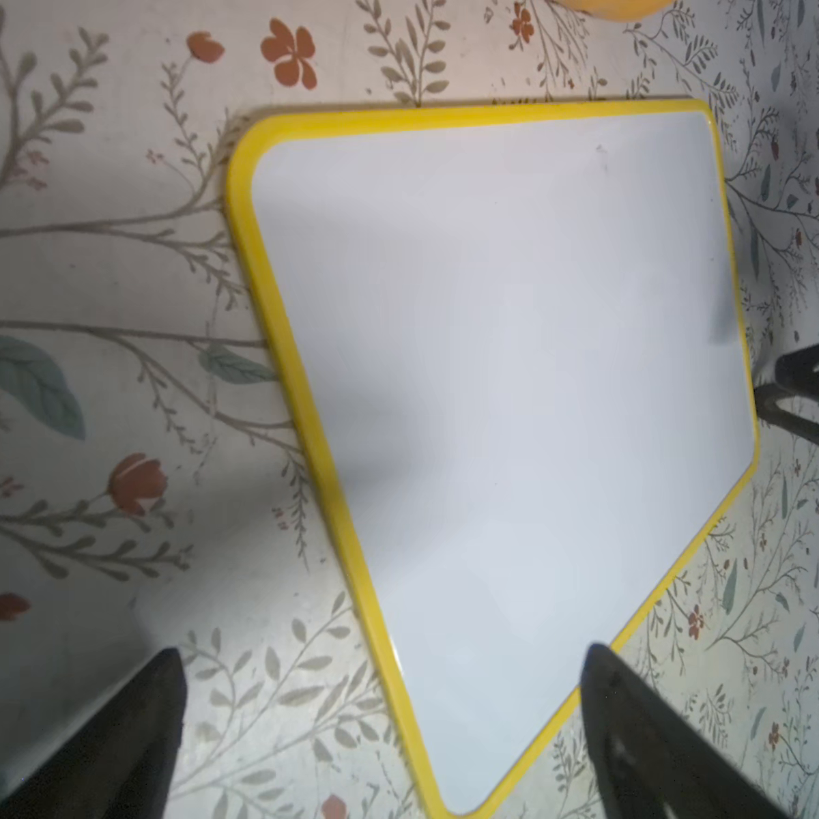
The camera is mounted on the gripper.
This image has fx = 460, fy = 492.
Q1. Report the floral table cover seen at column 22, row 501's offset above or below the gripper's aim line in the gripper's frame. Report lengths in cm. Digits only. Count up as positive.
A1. 3.2

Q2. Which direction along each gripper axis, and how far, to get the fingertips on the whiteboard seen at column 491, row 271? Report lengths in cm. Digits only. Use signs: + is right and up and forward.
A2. 4.0, 5.5, 10.5

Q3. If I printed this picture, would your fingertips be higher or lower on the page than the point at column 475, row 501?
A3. lower

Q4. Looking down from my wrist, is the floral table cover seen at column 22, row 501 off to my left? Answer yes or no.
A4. yes

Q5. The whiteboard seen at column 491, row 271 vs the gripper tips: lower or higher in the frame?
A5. higher

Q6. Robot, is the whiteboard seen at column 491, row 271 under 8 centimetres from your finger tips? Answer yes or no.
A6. no

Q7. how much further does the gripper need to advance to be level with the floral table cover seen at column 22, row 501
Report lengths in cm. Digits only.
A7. 1.0

